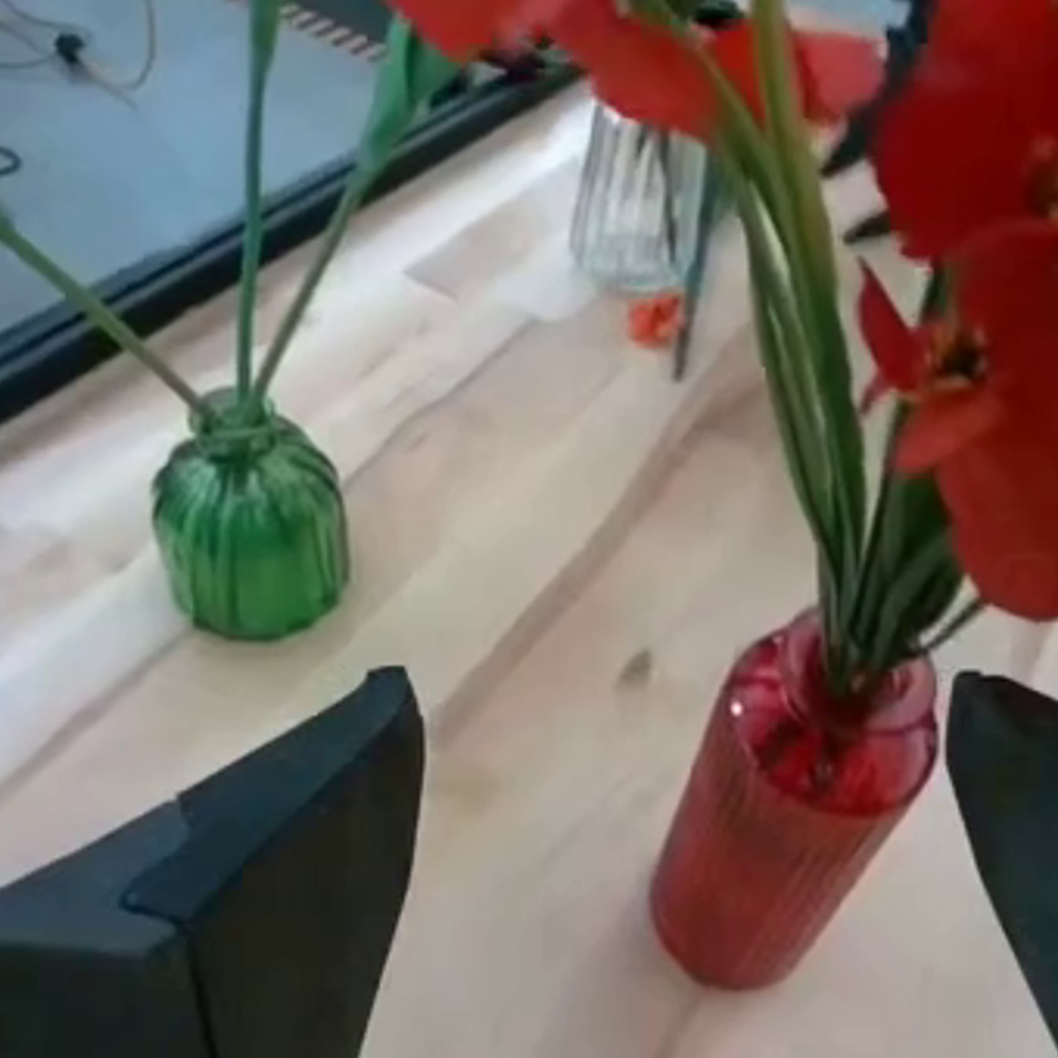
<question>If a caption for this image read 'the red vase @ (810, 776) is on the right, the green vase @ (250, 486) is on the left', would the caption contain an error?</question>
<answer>No.</answer>
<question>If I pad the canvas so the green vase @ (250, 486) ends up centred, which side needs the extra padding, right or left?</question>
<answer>Left.</answer>
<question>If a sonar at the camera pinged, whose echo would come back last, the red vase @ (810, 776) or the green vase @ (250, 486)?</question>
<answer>The green vase.</answer>
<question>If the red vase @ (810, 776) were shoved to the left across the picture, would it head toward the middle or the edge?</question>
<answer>The middle.</answer>
